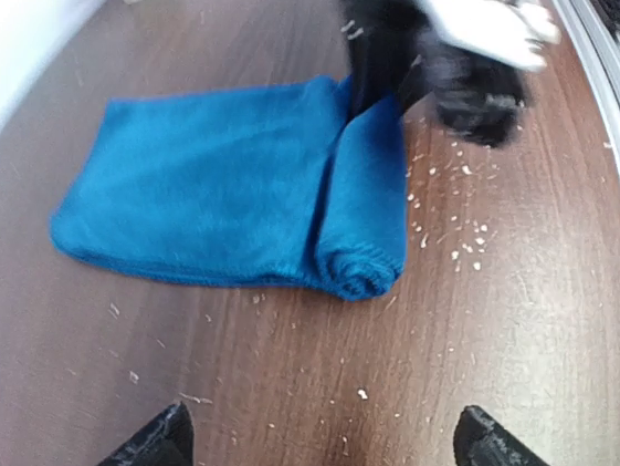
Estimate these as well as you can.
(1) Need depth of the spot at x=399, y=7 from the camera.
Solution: The spot at x=399, y=7 sits about 0.147 m away.
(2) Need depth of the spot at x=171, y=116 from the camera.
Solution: The spot at x=171, y=116 sits about 0.278 m away.
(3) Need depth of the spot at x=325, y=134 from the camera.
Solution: The spot at x=325, y=134 sits about 0.222 m away.
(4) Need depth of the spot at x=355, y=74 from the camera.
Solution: The spot at x=355, y=74 sits about 0.197 m away.
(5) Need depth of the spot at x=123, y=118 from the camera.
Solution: The spot at x=123, y=118 sits about 0.288 m away.
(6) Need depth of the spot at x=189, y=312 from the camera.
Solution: The spot at x=189, y=312 sits about 0.206 m away.
